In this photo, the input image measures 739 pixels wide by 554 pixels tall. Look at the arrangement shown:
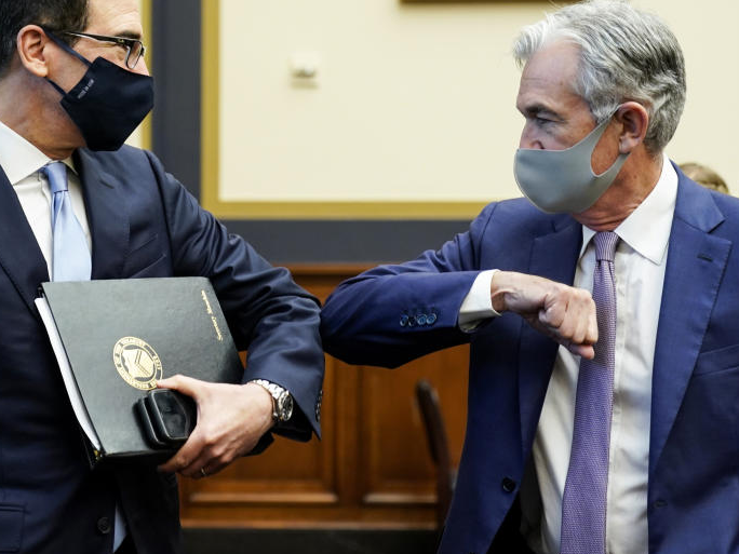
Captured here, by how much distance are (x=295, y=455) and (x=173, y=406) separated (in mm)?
3847

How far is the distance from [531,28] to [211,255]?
0.69 meters

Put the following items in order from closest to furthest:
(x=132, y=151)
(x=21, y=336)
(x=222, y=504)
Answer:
(x=21, y=336) < (x=132, y=151) < (x=222, y=504)

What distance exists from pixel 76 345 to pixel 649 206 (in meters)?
0.96

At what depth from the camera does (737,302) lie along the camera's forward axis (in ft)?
6.08

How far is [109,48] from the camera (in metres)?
1.92

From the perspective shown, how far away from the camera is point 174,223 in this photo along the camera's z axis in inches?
80.9

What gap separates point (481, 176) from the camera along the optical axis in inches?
225

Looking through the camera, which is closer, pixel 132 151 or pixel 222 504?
pixel 132 151

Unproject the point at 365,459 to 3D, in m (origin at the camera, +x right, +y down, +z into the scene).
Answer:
(-0.02, 0.87, 5.57)

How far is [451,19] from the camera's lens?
568cm

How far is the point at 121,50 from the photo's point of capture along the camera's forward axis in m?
1.93

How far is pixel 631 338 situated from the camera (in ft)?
6.27

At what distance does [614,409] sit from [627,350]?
3.9 inches

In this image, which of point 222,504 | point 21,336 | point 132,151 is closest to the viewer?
point 21,336

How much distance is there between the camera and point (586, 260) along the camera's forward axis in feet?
6.60

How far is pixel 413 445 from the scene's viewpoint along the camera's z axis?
18.3 feet

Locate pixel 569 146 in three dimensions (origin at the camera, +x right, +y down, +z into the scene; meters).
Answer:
(0.33, -0.21, 1.93)

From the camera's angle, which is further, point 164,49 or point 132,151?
point 164,49

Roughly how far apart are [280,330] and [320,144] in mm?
3766

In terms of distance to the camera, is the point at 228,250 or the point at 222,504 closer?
the point at 228,250

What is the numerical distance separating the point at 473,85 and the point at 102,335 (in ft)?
13.7

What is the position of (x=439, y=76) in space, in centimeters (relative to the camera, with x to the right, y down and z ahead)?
(34, -98, 570)
